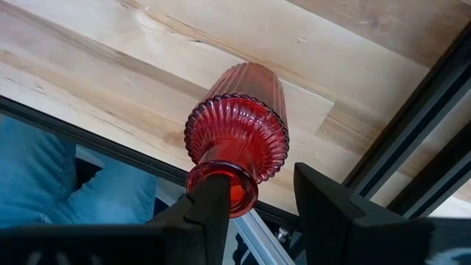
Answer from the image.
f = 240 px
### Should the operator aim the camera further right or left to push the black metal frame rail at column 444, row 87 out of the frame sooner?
left

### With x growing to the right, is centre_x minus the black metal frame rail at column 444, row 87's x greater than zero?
no

